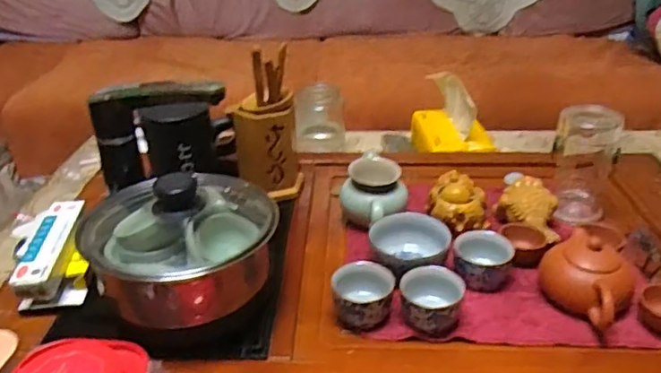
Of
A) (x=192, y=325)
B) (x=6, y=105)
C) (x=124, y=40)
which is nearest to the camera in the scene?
(x=192, y=325)

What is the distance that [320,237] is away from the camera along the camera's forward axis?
65.6 cm

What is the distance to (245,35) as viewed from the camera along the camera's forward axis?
1.885 meters

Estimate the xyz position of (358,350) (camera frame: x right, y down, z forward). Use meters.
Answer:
(0.025, 0.142, 0.504)

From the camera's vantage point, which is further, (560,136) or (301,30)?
(301,30)

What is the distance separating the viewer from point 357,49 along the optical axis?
69.87 inches

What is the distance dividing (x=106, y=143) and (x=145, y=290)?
0.161 metres

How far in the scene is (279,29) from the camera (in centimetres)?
187.6

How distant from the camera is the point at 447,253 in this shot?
1.863 feet

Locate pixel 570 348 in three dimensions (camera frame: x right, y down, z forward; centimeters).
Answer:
(20.4, 13.8, 49.3)

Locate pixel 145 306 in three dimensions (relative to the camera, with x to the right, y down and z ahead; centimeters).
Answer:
(-14.9, 9.6, 46.6)

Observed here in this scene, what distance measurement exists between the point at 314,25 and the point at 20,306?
1.488 m

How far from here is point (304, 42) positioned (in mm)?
1849

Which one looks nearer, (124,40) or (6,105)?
(6,105)

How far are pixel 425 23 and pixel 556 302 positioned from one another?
1436 mm

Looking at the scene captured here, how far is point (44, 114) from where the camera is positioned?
1.476 metres

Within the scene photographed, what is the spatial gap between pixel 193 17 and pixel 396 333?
156.4cm

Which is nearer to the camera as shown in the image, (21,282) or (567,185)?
(21,282)

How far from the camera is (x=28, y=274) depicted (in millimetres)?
512

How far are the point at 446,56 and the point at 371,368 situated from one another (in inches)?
52.06

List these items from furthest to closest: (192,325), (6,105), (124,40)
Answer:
(124,40) > (6,105) > (192,325)

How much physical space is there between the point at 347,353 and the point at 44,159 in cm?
129.8

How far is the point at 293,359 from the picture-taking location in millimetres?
489
